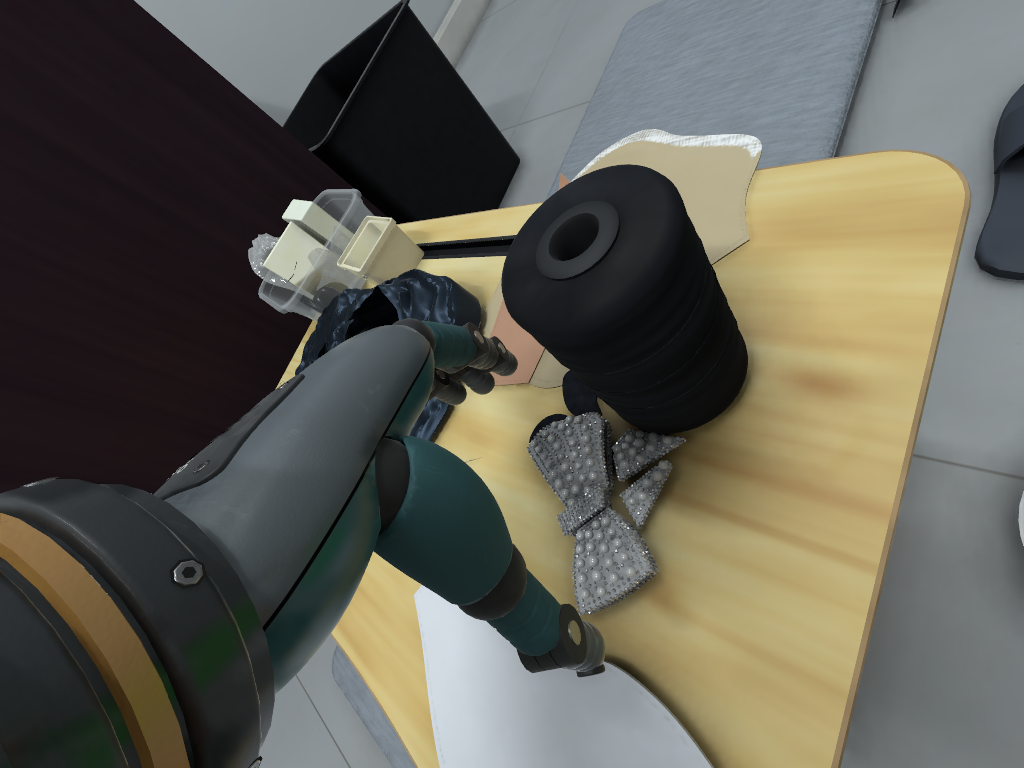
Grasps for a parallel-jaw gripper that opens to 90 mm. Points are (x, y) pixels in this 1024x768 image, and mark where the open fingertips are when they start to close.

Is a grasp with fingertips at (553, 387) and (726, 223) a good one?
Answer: Yes

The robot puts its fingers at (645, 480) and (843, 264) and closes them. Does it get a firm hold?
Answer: No

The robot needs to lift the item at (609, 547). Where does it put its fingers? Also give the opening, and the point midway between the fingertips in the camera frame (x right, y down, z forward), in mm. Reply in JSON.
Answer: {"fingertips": [[523, 354], [738, 254]], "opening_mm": 88, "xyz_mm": [41, -28, 163]}

